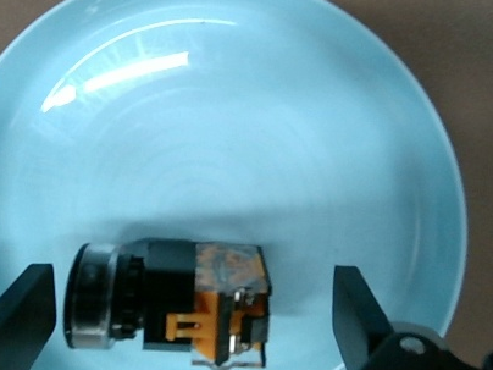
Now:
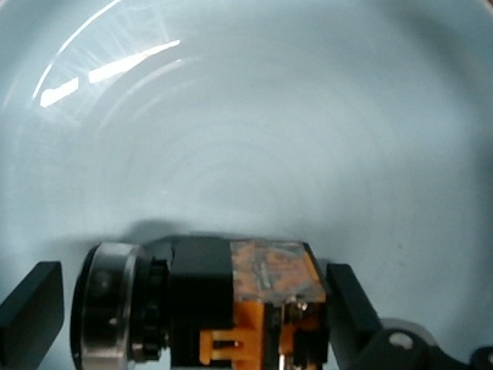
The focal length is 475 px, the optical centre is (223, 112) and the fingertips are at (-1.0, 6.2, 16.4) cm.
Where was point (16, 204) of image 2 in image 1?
[18, 208]
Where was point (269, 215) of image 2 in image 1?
[228, 220]
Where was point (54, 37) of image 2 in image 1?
[56, 70]
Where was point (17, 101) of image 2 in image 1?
[23, 122]
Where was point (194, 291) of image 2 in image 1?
[163, 282]
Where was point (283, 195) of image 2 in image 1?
[241, 205]
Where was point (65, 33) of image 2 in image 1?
[65, 67]
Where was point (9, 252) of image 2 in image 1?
[11, 248]
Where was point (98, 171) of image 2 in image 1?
[88, 181]
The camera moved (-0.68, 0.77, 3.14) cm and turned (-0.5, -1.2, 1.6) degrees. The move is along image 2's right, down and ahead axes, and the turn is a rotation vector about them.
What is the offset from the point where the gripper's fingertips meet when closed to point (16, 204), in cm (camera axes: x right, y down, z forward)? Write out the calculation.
In image 1: (18, 208)
Lens distortion: small
With the camera's turn undone = (18, 208) rotated by (0.5, 1.2, -1.6) degrees = (33, 208)
Shift in x = 33 - 16 = 17 px
Pixels from centre = 33 - 223 = -190 px
Depth = (focal length * move right - pixels from centre * move ahead) / shift = (475 * (-0.68) - (-190) * 3.14) / 17 = (-323 - (-596.6)) / 17 = 273.6 / 17 = 16.1 cm
Right of the camera = (x - centre x) * depth / focal length = (16 - 223) * 16.1 / 475 = -7.0 cm
Down from the camera = (y - centre y) * depth / focal length = (204 - 112) * 16.1 / 475 = 3.1 cm
From the fingertips = (right, down, depth) - fingertips = (-7.0, 3.1, 16.1) - (-1.0, 6.2, 16.4) = (-6.0, -3.1, -0.3) cm
Between the fingers? no
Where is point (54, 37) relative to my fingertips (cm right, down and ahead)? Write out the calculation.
In image 1: (56, 70)
Lens distortion: small
With the camera's turn undone = (56, 70) rotated by (0.5, 1.2, -1.6) degrees = (66, 71)
Shift in y = 71 - 37 = 34 px
Pixels from centre = 71 - 112 = -41 px
Depth = (focal length * move down - pixels from centre * move ahead) / shift = (475 * 0.77 - (-41) * 3.14) / 34 = (365.75 - (-128.74)) / 34 = 494.49 / 34 = 14.5 cm
Right of the camera = (x - centre x) * depth / focal length = (54 - 223) * 14.5 / 475 = -5.2 cm
Down from the camera = (y - centre y) * depth / focal length = (37 - 112) * 14.5 / 475 = -2.3 cm
From the fingertips = (right, down, depth) - fingertips = (-5.2, -2.3, 14.5) - (-1.0, 6.2, 16.4) = (-4.2, -8.5, -1.9) cm
Between the fingers? no
